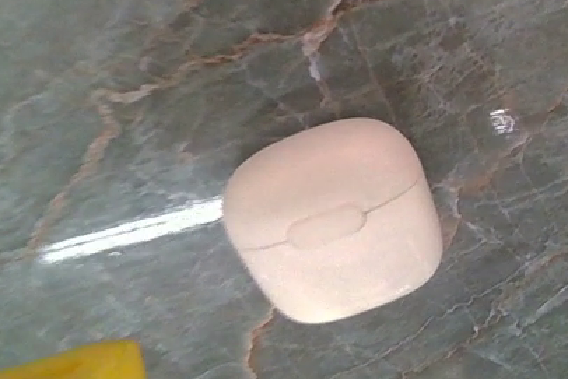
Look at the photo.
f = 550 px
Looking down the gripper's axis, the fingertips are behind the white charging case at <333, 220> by 0.028 metres.
